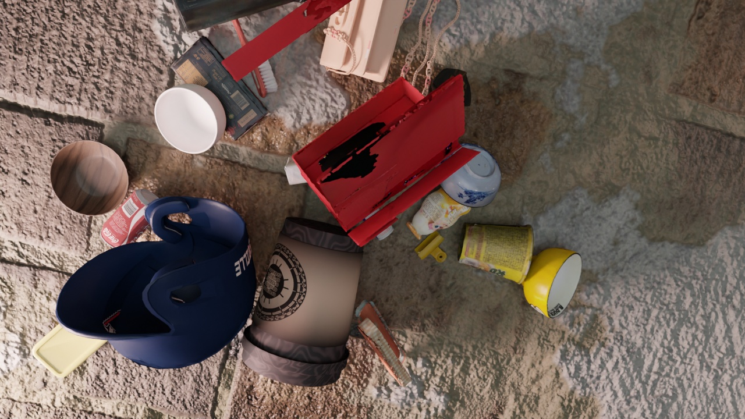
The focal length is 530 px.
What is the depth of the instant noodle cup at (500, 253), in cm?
88.2
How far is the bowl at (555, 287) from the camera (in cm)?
89.7
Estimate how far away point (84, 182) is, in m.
0.83
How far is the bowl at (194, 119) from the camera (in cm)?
82.0
